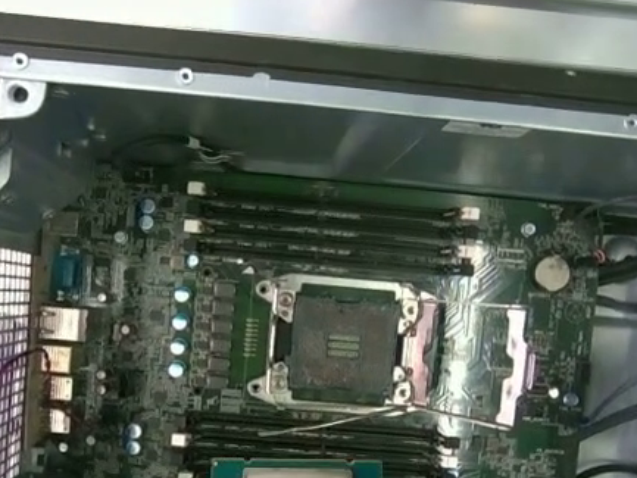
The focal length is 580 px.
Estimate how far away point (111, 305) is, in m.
0.33
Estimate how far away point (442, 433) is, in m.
0.34
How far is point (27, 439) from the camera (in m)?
0.30
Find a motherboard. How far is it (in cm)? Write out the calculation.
Pixel: (234, 314)
Opposite edges: (52, 380), (581, 403)
Apparent size = √((581 − 52)² + (403 − 380)²) = 529 px
Actual size ≈ 30.2 cm
Distance = focal length × actual size ÷ apparent size = 580 × 30.2 ÷ 529 = 33.1 cm
